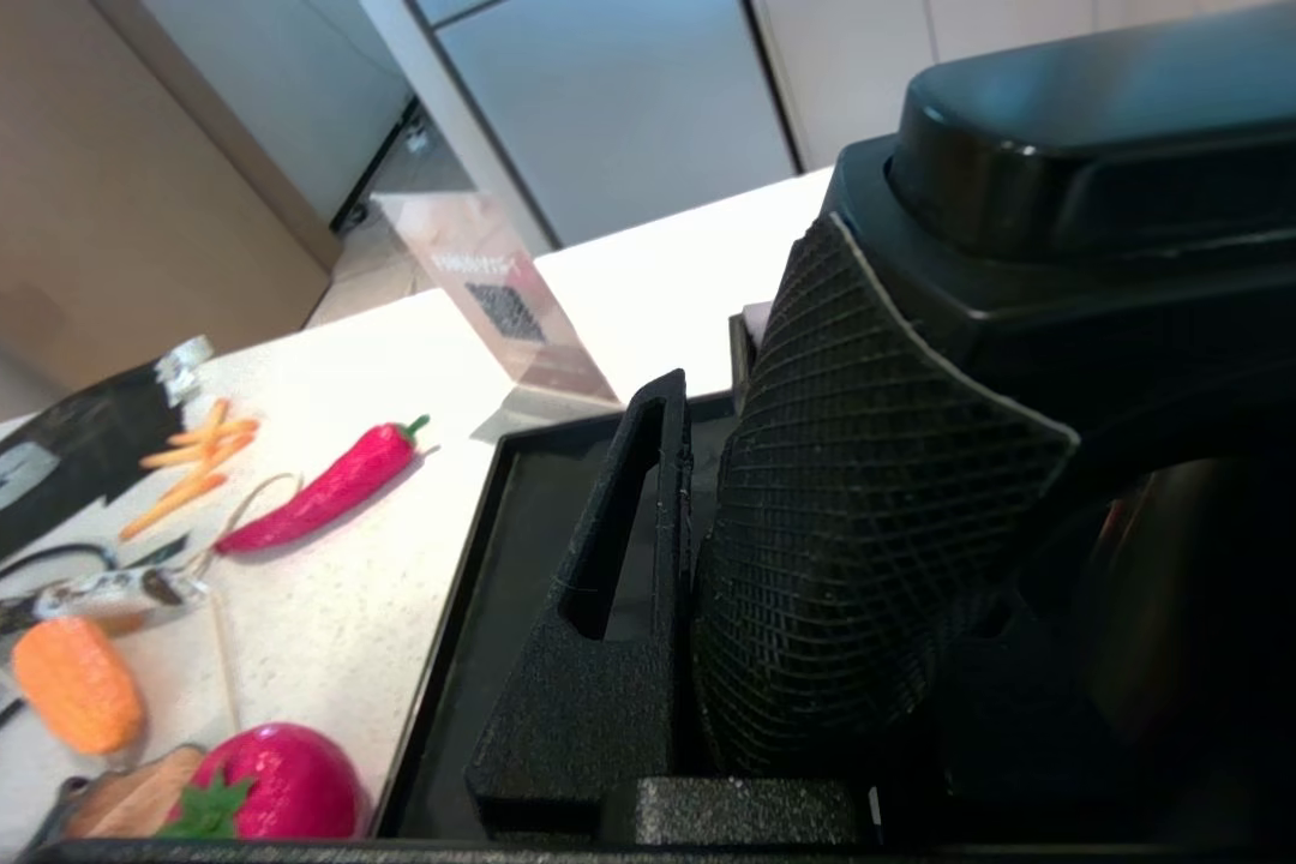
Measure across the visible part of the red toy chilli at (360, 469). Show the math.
True size: about 14.5 cm
Edges: (248, 551), (426, 422)
Size in the image = sqrt((426 - 248)^2 + (551 - 422)^2) = 220 px
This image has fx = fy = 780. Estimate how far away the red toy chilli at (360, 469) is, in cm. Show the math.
Distance = focal length * true size / size in the image = 780 * 14.5 / 220 = 51.4 cm
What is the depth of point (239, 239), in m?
2.566
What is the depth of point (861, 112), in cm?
174.4
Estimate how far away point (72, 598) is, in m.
0.514
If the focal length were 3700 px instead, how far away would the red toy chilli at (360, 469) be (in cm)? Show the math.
Distance = focal length * true size / size in the image = 3700 * 14.5 / 220 = 243.9 cm
